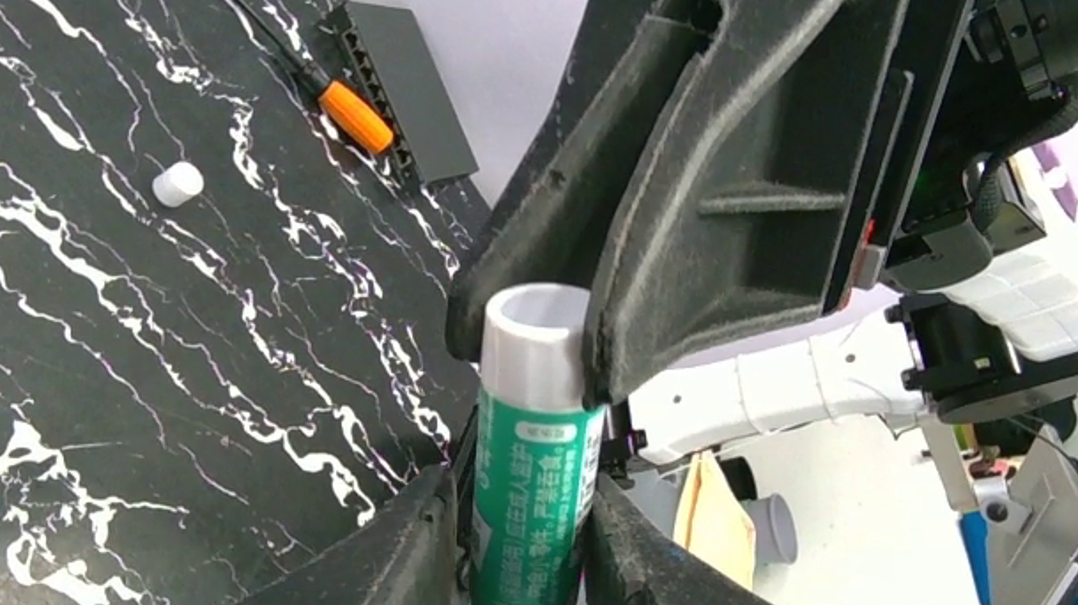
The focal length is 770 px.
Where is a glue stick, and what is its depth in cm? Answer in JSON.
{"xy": [537, 428], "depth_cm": 11.3}
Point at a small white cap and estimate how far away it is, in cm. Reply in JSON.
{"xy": [177, 183], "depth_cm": 44.2}
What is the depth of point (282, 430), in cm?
48.1
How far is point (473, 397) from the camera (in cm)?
67.1
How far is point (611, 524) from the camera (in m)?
0.11
